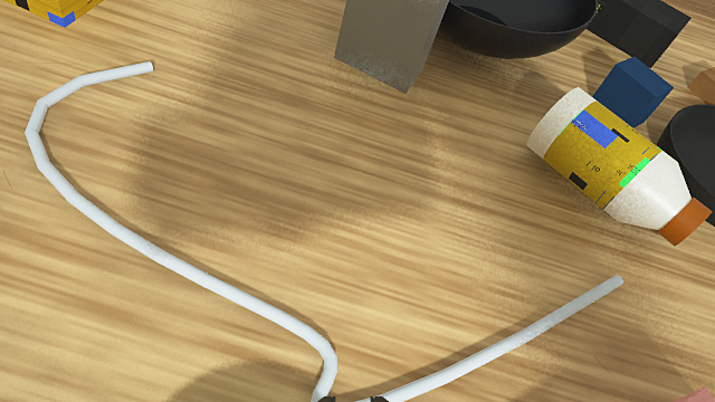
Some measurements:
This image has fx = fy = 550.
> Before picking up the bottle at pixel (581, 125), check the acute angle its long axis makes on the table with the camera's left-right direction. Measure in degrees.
48 degrees
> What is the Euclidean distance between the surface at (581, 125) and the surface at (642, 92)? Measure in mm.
97 millimetres
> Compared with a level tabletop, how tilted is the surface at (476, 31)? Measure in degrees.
76 degrees
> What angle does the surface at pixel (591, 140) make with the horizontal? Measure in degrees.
46 degrees
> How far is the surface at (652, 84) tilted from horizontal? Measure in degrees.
1 degree
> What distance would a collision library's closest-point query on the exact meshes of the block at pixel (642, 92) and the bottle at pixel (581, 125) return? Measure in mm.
53 millimetres
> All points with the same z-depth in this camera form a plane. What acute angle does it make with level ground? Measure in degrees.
39 degrees
